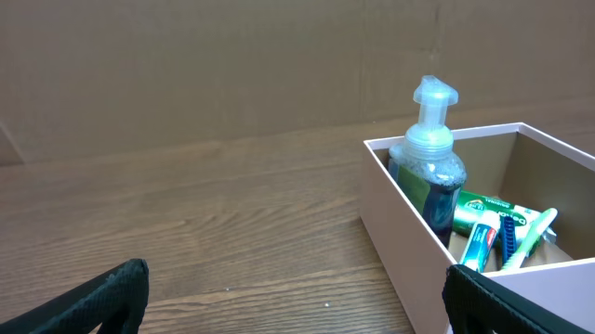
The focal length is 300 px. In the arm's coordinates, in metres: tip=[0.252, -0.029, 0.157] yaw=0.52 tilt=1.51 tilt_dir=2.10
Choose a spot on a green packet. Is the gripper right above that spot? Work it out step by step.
Green packet: pixel (474, 203)
Going straight down, the gripper lands: below the image
Gap right in the image ≈ 0.185 m
Gap up in the image ≈ 0.201 m
Image right, in the arm's axes = (cos(yaw), sin(yaw)) = (cos(0.52), sin(0.52)) = (0.868, 0.497)
Image up, in the arm's axes = (-sin(yaw), cos(yaw)) = (-0.497, 0.868)
Move = gap right · image right + gap up · image up = 0.185 · (0.868, 0.497) + 0.201 · (-0.497, 0.868) = (0.061, 0.266) m
Target = tip + move = (0.252, -0.029) + (0.061, 0.266) = (0.313, 0.237) m
Length of the move = √(0.061² + 0.266²) = 0.273 m
Lined up (within 0.02 m)? 0.273 ≥ 0.02, so no
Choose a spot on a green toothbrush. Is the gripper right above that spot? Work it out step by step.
Green toothbrush: pixel (540, 224)
Going straight down, the gripper lands: below the image
Gap right in the image ≈ 0.230 m
Gap up in the image ≈ 0.162 m
Image right, in the arm's axes = (cos(yaw), sin(yaw)) = (cos(0.52), sin(0.52)) = (0.868, 0.497)
Image up, in the arm's axes = (-sin(yaw), cos(yaw)) = (-0.497, 0.868)
Move = gap right · image right + gap up · image up = 0.230 · (0.868, 0.497) + 0.162 · (-0.497, 0.868) = (0.119, 0.255) m
Target = tip + move = (0.252, -0.029) + (0.119, 0.255) = (0.371, 0.226) m
Length of the move = √(0.119² + 0.255²) = 0.281 m
Lined up (within 0.02 m)? 0.281 ≥ 0.02, so no
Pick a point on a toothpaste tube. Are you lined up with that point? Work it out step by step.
Toothpaste tube: pixel (486, 227)
Going straight down, the gripper lands: below the image
Gap right in the image ≈ 0.173 m
Gap up in the image ≈ 0.155 m
Image right, in the arm's axes = (cos(yaw), sin(yaw)) = (cos(0.52), sin(0.52)) = (0.868, 0.497)
Image up, in the arm's axes = (-sin(yaw), cos(yaw)) = (-0.497, 0.868)
Move = gap right · image right + gap up · image up = 0.173 · (0.868, 0.497) + 0.155 · (-0.497, 0.868) = (0.073, 0.221) m
Target = tip + move = (0.252, -0.029) + (0.073, 0.221) = (0.325, 0.192) m
Length of the move = √(0.073² + 0.221²) = 0.233 m
Lined up (within 0.02 m)? 0.233 ≥ 0.02, so no
